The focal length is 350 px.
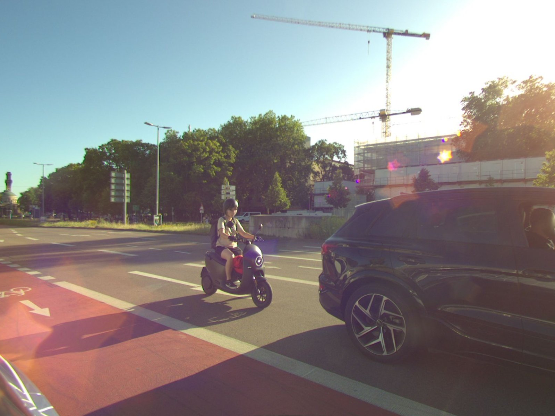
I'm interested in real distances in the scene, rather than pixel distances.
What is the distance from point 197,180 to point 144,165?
24941 millimetres

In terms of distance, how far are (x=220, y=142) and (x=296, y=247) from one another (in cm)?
5897

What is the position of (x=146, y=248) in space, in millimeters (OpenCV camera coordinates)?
(-5513, 1658, 14824)

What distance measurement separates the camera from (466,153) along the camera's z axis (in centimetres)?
5775

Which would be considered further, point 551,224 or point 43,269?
point 43,269

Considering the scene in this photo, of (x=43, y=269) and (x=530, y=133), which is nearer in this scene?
(x=43, y=269)

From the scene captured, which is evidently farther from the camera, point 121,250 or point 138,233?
point 138,233

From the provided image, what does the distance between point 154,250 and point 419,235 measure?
12393 millimetres

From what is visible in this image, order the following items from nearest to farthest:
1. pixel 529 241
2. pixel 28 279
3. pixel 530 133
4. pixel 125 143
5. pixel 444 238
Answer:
pixel 529 241
pixel 444 238
pixel 28 279
pixel 530 133
pixel 125 143

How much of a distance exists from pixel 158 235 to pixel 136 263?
524 inches

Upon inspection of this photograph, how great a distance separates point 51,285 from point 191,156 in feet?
191

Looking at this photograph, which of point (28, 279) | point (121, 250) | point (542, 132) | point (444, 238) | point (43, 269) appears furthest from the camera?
point (542, 132)

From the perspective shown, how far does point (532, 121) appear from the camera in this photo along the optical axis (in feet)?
150

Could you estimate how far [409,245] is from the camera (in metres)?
3.08

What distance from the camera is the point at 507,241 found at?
107 inches

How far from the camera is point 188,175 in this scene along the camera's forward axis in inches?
2724

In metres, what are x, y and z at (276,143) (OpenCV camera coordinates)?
(-0.15, -14.26, 78.77)

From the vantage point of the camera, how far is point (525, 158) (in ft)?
134

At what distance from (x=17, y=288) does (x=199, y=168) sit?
53814 mm

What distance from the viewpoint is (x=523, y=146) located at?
50363 millimetres

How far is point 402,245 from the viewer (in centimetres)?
312

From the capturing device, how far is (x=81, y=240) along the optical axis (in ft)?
68.0

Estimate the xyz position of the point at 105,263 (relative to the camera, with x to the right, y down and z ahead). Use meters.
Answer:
(-5.11, 1.61, 10.53)
